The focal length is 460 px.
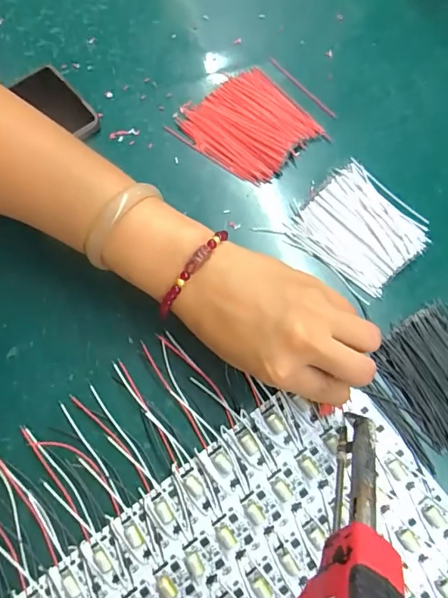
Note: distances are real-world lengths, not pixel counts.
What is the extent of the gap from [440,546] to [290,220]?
0.242 metres

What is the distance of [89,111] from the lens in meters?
0.371

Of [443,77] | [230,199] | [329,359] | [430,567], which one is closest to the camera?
[329,359]

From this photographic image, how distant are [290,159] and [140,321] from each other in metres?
0.178

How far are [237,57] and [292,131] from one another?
9.7 centimetres

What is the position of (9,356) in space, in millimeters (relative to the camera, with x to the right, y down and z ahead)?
(-150, 40, 319)

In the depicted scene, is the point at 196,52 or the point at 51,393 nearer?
the point at 51,393

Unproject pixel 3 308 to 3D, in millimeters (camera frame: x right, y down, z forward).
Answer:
(-159, 7, 330)

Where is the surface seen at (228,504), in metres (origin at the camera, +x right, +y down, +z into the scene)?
(0.003, 0.132, 0.295)

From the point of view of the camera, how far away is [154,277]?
0.274 metres

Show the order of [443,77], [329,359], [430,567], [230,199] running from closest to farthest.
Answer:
[329,359]
[430,567]
[230,199]
[443,77]

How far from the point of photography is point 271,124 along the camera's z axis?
14.60 inches

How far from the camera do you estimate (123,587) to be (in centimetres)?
27.9

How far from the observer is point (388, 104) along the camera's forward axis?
15.43 inches

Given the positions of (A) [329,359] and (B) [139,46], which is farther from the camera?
(B) [139,46]

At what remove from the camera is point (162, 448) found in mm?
305

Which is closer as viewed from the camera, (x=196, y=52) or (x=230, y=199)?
(x=230, y=199)

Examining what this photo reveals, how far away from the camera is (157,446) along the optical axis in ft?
1.002

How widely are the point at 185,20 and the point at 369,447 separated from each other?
0.389 metres

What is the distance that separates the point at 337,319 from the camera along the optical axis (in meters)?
0.254

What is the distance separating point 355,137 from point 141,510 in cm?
32.7

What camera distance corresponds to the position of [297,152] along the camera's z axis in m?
0.373

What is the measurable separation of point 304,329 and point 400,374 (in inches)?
4.54
